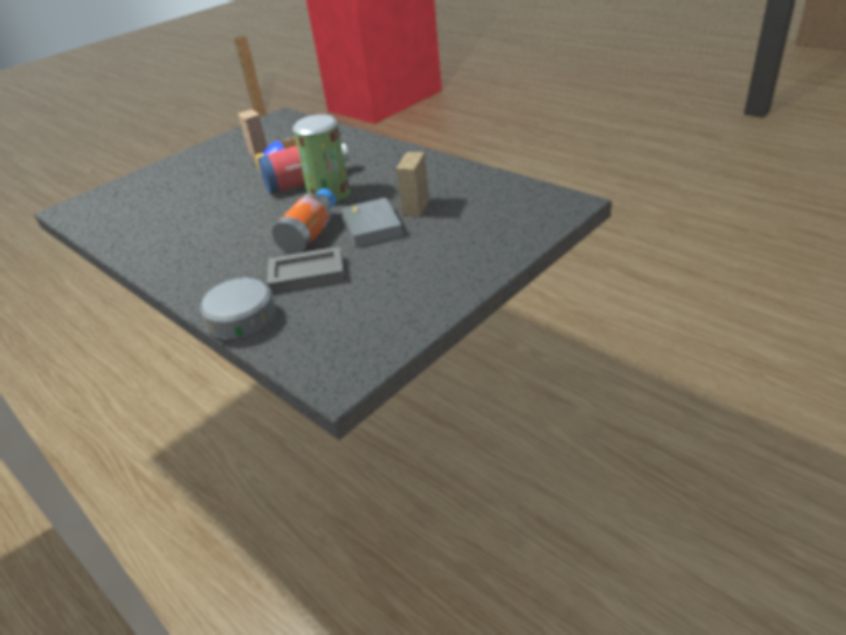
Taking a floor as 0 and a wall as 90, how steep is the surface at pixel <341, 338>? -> 0°
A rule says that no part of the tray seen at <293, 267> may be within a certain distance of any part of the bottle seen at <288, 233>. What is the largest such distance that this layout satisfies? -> 1.6 centimeters
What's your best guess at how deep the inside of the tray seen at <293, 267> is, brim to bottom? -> 0.8 centimeters
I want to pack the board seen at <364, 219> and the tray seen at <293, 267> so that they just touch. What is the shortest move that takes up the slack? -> 2.8 centimeters
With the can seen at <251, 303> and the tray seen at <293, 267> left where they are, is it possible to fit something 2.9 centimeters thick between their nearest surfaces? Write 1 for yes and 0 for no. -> 0
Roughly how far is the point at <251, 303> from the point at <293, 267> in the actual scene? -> 11.8 centimeters
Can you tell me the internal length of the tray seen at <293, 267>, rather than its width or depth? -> 7.9 centimeters
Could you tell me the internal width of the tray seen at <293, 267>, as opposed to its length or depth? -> 4.1 centimeters
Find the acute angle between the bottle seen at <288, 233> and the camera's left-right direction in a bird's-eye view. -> 70°
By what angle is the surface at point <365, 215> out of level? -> 1°
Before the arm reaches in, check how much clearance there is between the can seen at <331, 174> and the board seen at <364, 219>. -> 5.2 centimeters
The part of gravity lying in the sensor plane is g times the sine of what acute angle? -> 52°
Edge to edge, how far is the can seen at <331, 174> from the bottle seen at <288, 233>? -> 1.9 centimeters
